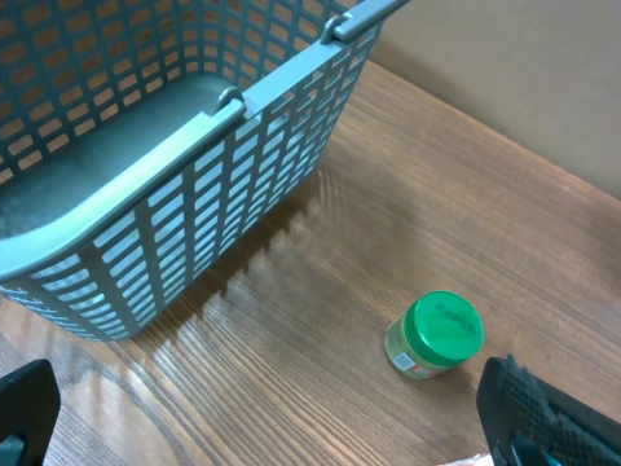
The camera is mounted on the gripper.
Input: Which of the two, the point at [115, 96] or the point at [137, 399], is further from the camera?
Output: The point at [115, 96].
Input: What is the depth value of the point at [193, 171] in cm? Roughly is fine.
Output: About 24 centimeters.
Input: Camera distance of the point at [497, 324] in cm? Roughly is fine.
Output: About 50 centimeters.
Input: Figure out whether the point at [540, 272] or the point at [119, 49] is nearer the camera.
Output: The point at [119, 49].
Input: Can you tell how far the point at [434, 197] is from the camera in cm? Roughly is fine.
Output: About 58 centimeters.
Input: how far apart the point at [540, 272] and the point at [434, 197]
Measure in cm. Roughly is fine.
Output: About 16 centimeters.
